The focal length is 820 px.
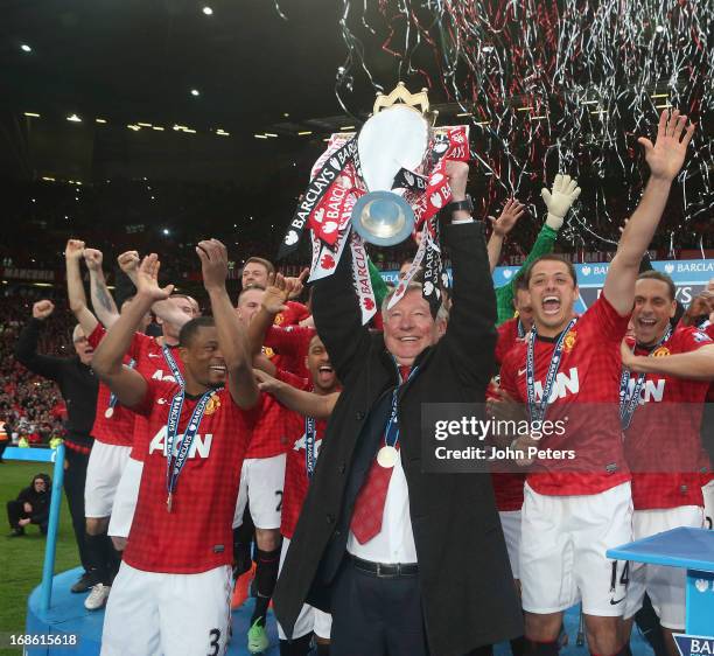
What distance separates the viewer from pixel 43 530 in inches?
353

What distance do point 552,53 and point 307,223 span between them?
14.5 m

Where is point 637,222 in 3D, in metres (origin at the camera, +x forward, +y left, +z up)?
(2.83, -0.97, 0.36)

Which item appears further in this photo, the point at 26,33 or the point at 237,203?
the point at 237,203

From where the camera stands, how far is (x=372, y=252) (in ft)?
74.4

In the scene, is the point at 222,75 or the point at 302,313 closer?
the point at 302,313

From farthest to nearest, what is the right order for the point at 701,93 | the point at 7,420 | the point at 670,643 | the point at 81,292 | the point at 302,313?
the point at 7,420 > the point at 701,93 > the point at 302,313 > the point at 81,292 > the point at 670,643

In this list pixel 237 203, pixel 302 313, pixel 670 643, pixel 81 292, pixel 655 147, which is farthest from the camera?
pixel 237 203

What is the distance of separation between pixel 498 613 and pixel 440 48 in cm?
1498

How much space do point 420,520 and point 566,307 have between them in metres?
1.39

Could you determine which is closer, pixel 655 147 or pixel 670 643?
pixel 655 147

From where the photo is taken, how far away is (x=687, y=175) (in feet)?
56.4

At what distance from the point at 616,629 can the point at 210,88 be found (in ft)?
63.3

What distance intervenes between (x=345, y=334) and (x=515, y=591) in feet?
3.11

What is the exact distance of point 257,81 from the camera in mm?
19328

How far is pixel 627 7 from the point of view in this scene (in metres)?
12.0

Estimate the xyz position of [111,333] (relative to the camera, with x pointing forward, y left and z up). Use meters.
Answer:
(2.99, 0.89, -0.02)

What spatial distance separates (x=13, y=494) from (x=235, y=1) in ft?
29.7

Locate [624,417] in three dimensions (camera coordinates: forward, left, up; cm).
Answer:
(356, -116, -39)

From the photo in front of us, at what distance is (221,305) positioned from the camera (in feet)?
9.35

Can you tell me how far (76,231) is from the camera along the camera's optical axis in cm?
2884

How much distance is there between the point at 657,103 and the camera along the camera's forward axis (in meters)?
20.0

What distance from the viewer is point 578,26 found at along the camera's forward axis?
13305mm
